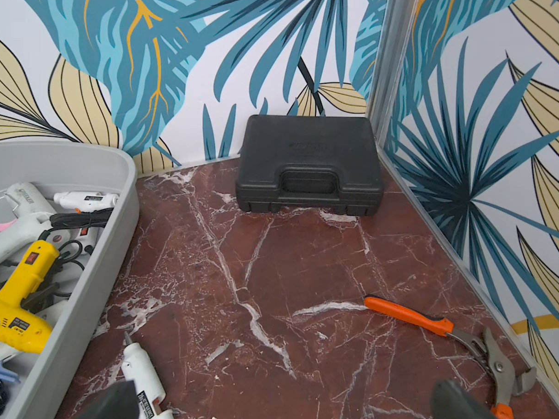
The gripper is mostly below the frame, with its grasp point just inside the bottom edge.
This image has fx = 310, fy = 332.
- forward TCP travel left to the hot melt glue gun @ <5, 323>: 20.1 centimeters.
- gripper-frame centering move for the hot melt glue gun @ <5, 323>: 31.6 centimeters to the left, 16.7 centimeters down.
